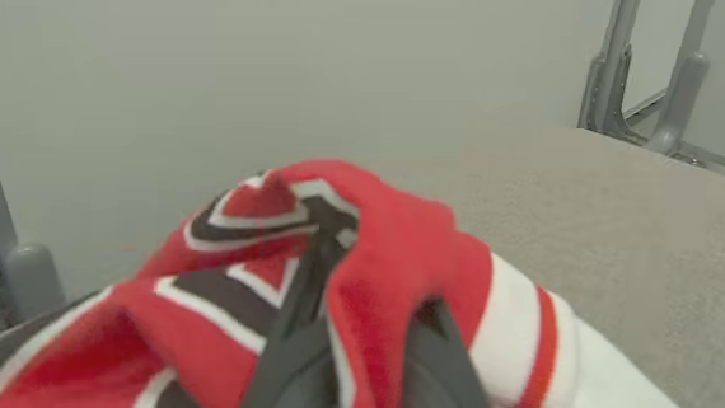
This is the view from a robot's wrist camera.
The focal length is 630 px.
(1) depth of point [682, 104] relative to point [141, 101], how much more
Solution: Roughly 33.4cm
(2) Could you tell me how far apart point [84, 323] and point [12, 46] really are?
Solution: Roughly 47.1cm
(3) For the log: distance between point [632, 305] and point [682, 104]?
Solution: Roughly 69.3cm
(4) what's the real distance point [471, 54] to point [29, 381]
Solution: Roughly 80.9cm
